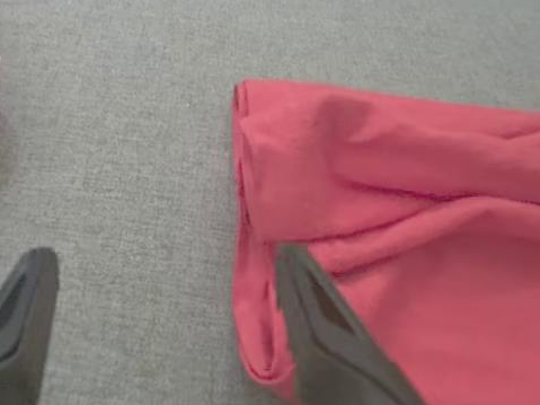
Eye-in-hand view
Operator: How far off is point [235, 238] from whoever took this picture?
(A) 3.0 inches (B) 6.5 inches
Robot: B
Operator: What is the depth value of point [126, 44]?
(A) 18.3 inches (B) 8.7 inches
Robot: B
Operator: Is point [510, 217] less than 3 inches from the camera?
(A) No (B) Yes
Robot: A
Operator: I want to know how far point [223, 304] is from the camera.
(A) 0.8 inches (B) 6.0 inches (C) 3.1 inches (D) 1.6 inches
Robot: B
